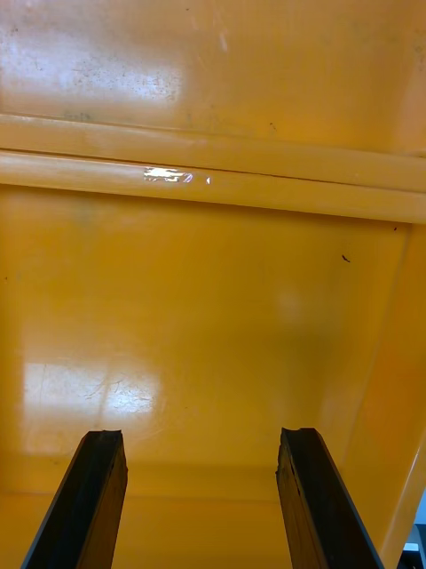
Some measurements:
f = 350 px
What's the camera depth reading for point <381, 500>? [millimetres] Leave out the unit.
253
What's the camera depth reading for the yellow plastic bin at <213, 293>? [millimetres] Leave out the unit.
251
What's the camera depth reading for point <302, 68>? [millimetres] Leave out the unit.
208
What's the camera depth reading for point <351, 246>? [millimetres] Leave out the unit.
243
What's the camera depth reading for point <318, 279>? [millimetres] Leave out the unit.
250
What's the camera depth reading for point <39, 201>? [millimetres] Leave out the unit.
226
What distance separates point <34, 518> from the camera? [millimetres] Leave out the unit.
291
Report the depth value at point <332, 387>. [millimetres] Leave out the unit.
280
